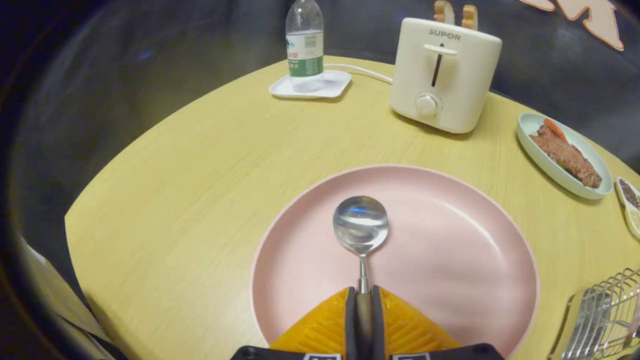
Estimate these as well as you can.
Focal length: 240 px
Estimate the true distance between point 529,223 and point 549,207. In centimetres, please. 5.3 cm
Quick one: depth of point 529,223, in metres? 0.166 m
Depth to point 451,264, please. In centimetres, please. 14.7 cm
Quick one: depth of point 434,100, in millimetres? 246 mm
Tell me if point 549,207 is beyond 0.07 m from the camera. Yes
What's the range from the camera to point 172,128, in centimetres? 37.0 cm
